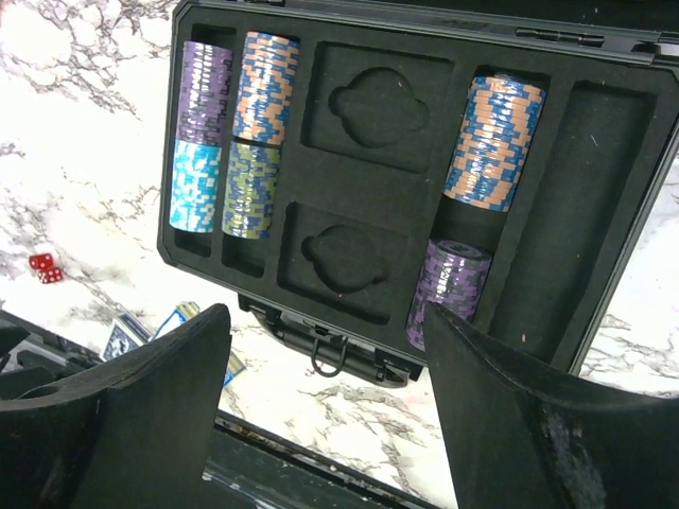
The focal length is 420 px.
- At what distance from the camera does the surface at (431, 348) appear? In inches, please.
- 5.3 inches.
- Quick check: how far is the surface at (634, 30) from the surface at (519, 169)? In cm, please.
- It comes to 8.1 centimetres.
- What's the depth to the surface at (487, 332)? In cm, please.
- Roughly 26.6 centimetres from the viewpoint.
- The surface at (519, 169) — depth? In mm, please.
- Roughly 231 millimetres.
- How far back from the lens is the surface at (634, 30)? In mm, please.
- Looks like 200 millimetres.
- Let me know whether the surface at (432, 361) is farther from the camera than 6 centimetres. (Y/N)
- Y
